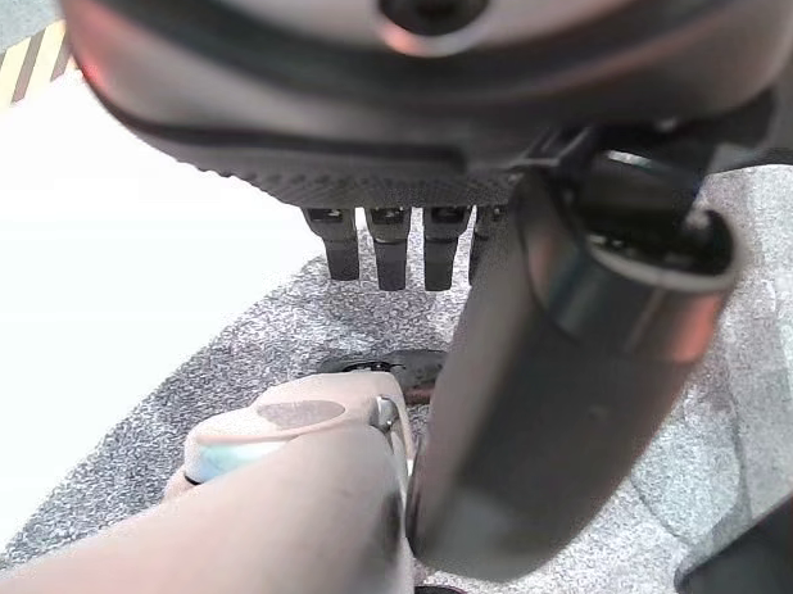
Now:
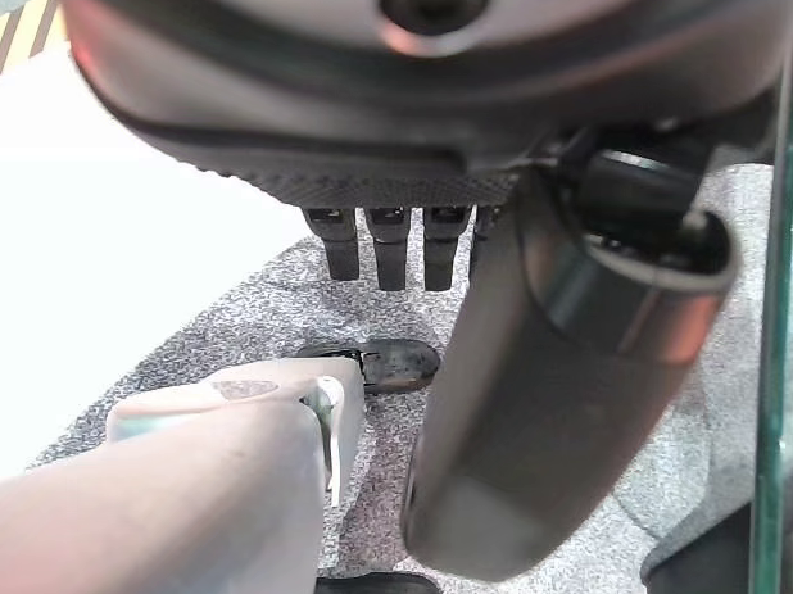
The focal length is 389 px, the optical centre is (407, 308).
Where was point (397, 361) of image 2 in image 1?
[422, 372]
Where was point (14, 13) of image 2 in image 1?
[35, 37]
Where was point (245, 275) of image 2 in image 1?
[268, 289]
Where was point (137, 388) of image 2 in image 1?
[165, 404]
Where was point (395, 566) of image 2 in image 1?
[426, 580]
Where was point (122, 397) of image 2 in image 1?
[150, 413]
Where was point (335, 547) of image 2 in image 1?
hidden
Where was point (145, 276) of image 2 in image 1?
[170, 293]
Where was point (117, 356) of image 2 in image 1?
[144, 372]
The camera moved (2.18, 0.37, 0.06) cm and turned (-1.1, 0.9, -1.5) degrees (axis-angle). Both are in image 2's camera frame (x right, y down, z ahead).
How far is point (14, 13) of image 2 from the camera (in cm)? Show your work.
In image 1: (35, 37)
Lens distortion: too large to triangulate
Depth by eye ≈ 49.7 cm
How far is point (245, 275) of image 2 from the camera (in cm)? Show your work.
In image 1: (268, 289)
Lens distortion: small
With the camera's turn undone = (268, 289) rotated by (1.1, -0.9, 1.5) degrees = (262, 278)
Disparity in x = 262 - 245 = 17 px
Pixels from centre = 262 - 407 = -145 px
Depth = (focal length * move right - pixels from centre * move ahead) / disparity = (389 * 2.18 - (-145) * 0.06) / 17 = (848.02 - (-8.7)) / 17 = 856.72 / 17 = 50.4 cm
